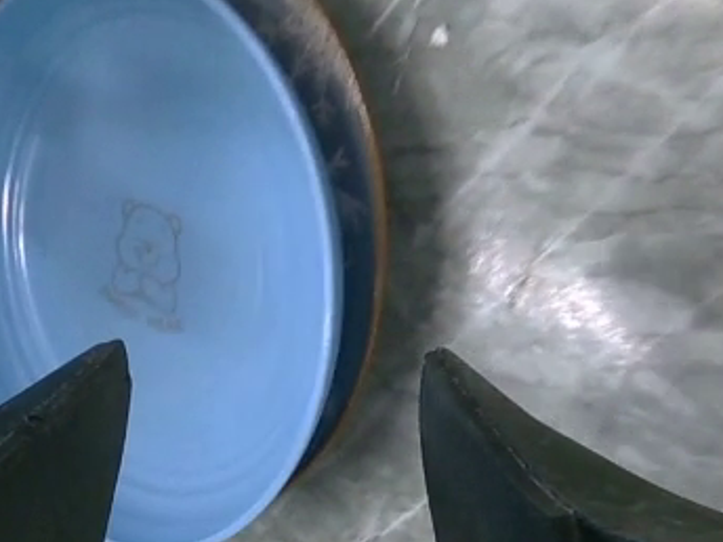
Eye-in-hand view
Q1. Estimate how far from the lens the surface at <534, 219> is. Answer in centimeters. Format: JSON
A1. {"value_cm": 22.5}

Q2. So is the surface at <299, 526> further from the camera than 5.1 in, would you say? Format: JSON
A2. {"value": true}

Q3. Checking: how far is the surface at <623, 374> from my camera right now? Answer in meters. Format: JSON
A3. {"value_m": 0.219}

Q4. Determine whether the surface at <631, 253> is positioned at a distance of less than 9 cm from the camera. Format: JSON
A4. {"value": false}

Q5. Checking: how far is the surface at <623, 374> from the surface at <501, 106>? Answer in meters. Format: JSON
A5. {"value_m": 0.078}

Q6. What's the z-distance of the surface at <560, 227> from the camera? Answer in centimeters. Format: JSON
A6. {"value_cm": 22.2}

